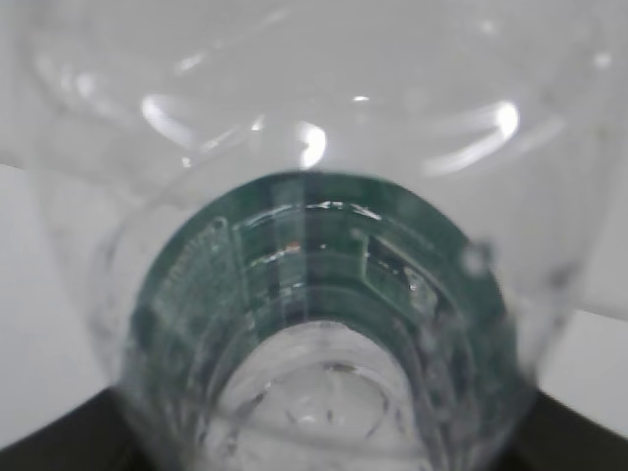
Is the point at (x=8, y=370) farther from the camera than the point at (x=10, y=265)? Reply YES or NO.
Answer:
NO
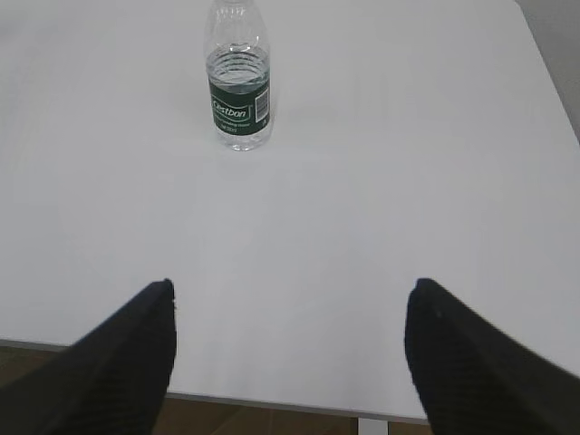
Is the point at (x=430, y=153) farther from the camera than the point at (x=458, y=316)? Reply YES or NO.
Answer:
YES
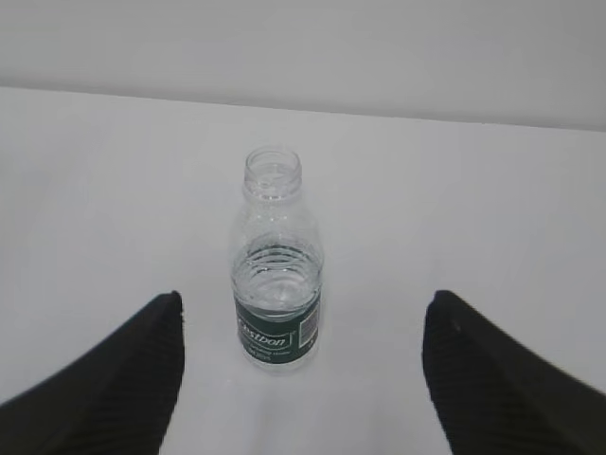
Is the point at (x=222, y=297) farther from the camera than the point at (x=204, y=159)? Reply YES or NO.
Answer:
NO
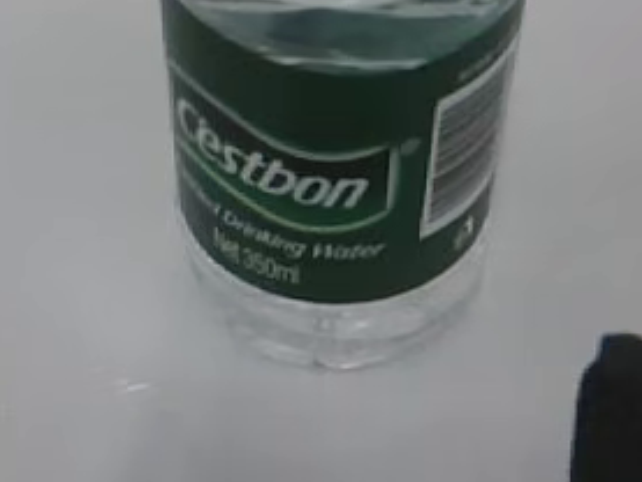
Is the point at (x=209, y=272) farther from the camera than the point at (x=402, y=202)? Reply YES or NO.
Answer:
YES
